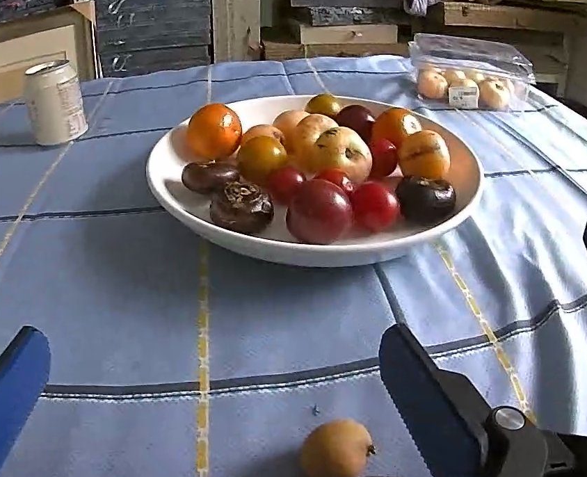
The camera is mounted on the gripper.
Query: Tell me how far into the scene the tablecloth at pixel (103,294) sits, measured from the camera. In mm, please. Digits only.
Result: 240
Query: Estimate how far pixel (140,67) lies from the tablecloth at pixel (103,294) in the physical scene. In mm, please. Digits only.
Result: 1275
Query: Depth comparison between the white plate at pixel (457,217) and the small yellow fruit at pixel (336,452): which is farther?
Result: white plate
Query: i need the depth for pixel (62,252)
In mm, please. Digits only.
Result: 268
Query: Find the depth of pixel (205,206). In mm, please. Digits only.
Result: 297
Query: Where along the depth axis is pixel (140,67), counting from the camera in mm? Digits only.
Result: 1289
